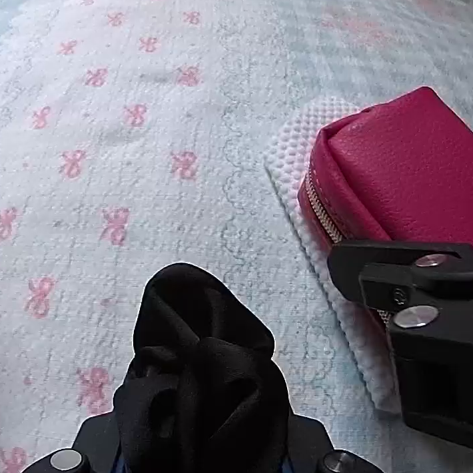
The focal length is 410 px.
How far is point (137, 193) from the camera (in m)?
0.16
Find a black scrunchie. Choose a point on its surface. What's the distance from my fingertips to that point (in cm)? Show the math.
Where the fingertips would meet: at (204, 387), depth ≈ 13.1 cm
Black scrunchie: at (202, 400), depth ≈ 8.7 cm
Forward = object depth − fingertip depth = 8.7 − 13.1 = -4.4 cm
Right of the fingertips ≈ 0.0 cm
Down from the fingertips ≈ -0.9 cm
Total distance = √(forward² + right² + down²) = √((-4.4)² + 0.0² + (-0.9)²) = 4.5 cm
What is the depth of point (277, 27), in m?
0.21
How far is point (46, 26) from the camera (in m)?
0.21
